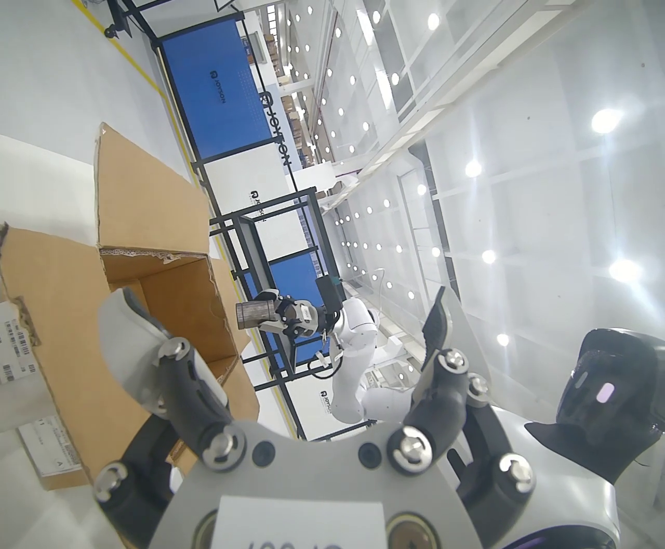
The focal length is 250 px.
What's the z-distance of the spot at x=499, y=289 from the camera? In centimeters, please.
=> 470.7
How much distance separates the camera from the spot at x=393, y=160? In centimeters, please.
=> 584.5
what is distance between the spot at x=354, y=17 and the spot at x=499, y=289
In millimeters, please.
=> 5743
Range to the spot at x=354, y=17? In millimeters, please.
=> 4240
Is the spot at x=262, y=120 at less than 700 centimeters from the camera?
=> Yes
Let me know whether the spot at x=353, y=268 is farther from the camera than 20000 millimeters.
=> No
